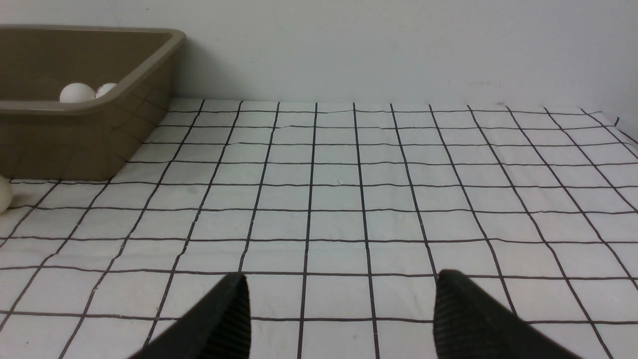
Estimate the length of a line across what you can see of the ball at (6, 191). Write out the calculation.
Real span ≈ 2.6 cm
Edges: (6, 178), (6, 209)
Apparent span = 209 - 178 = 31 px
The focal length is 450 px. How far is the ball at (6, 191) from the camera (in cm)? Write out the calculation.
Distance = focal length · real span / apparent span = 450 · 2.6 / 31 = 37.7 cm
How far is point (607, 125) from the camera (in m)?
0.536
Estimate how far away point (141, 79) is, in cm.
42.0
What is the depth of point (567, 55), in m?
0.543
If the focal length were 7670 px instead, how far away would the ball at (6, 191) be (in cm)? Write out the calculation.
Distance = focal length · real span / apparent span = 7670 · 2.6 / 31 = 643.3 cm
